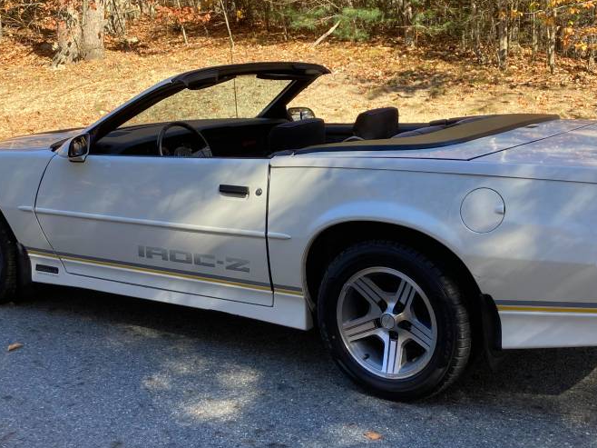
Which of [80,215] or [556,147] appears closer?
[556,147]

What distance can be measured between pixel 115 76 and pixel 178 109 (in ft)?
47.8

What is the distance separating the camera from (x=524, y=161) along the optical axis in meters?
3.29

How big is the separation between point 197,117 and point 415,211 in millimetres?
1944

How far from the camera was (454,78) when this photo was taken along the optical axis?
1558 cm

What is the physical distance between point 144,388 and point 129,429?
44 centimetres

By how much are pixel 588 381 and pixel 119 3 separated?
854 inches

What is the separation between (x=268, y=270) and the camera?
3932 millimetres

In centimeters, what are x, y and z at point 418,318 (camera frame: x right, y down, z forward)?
(55, 43, 357)

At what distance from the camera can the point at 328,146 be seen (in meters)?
3.83

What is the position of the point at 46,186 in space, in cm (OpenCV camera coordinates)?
(-151, -22, 479)

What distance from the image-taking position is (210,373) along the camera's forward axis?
411 centimetres

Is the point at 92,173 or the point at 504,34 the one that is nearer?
the point at 92,173

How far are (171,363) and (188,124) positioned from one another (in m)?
1.43

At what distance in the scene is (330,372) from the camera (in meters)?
4.09

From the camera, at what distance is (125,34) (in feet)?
73.9

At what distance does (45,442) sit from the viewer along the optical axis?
11.3 ft

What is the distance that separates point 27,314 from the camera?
16.8ft

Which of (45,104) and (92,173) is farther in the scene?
(45,104)

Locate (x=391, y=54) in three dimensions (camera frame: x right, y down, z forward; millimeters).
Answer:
(2060, -3722, 17438)

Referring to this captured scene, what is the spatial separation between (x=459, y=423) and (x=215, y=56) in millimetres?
16841

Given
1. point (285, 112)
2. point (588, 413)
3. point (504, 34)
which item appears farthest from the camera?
point (504, 34)

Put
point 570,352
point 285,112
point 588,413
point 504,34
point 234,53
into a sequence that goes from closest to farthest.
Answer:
point 588,413 → point 570,352 → point 285,112 → point 504,34 → point 234,53
